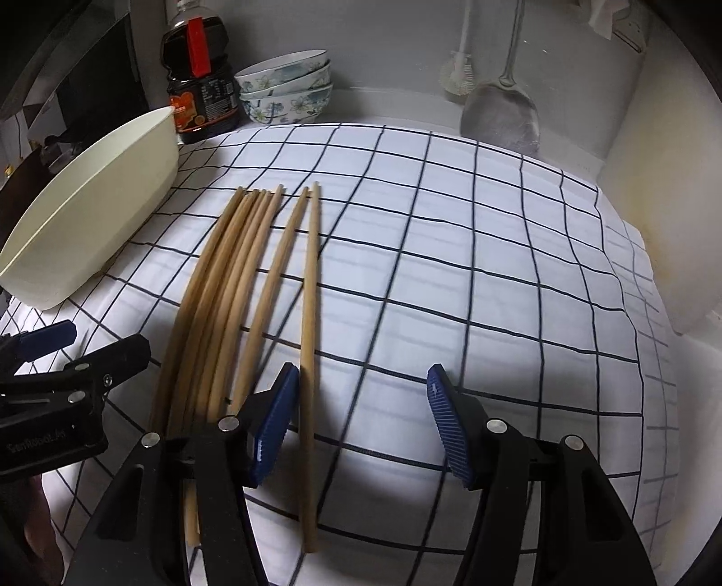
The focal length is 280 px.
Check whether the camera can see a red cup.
no
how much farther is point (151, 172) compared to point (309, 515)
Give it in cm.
7.8 centimeters
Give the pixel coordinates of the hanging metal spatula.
(501, 113)
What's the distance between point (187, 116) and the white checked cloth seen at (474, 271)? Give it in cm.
40.4 centimeters
